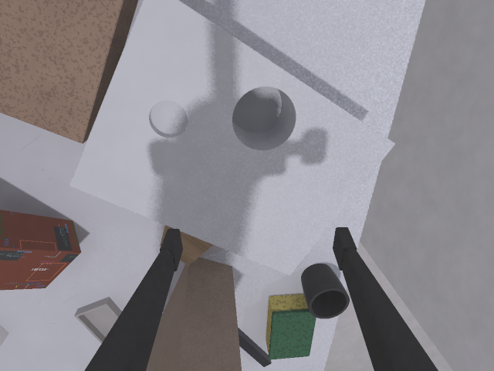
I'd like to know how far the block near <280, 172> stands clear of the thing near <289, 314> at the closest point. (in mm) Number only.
108

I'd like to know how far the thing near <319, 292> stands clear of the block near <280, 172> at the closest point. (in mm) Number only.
75

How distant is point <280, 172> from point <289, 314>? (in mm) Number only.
230

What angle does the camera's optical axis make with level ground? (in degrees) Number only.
63

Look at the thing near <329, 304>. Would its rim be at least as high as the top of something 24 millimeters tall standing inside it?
Yep.

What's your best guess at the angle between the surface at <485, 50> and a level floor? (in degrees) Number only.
90

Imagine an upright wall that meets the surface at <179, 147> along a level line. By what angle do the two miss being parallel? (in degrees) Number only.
90

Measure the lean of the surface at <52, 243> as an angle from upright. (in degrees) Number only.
0

